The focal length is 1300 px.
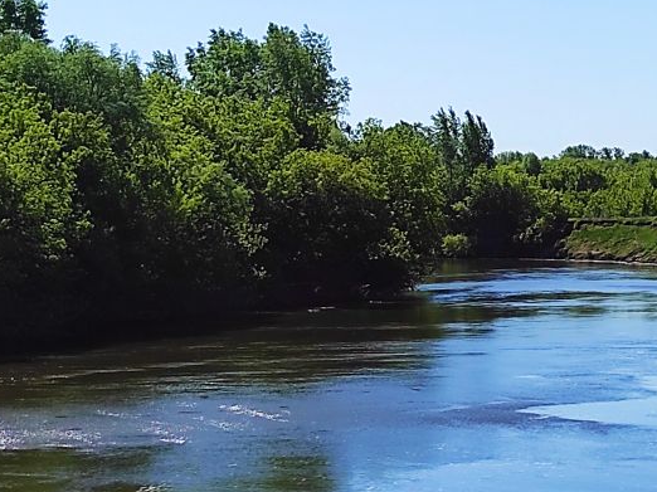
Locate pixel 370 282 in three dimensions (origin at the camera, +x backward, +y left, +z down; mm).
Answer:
(-76137, -2488, 2138)

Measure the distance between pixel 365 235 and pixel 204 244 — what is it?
13.3 m

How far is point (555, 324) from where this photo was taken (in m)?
59.5

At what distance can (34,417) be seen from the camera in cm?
3577

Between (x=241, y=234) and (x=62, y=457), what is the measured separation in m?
36.9

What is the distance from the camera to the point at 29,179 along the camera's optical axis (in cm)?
5272

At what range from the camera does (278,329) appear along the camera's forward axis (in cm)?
5861

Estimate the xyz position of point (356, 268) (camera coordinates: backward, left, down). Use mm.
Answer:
(-75455, -1665, 1315)

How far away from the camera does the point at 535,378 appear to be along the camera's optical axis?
42494mm

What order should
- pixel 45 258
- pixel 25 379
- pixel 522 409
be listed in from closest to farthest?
pixel 522 409 → pixel 25 379 → pixel 45 258

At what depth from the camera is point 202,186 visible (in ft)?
217

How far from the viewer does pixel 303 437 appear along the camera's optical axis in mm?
32348

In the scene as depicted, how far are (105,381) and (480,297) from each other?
124ft

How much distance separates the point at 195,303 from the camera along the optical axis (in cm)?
6425

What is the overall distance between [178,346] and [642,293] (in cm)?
3535

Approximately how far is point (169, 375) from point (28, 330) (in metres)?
12.4

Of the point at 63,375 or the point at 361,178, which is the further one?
the point at 361,178

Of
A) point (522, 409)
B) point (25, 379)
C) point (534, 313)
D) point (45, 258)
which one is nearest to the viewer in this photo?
point (522, 409)

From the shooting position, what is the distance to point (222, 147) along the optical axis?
74.7 metres

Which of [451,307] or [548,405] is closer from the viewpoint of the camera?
[548,405]

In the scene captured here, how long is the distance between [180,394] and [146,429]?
5418 millimetres

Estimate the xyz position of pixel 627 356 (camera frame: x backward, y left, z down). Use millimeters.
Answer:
(-47298, -11029, 4104)

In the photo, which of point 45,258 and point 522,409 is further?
point 45,258
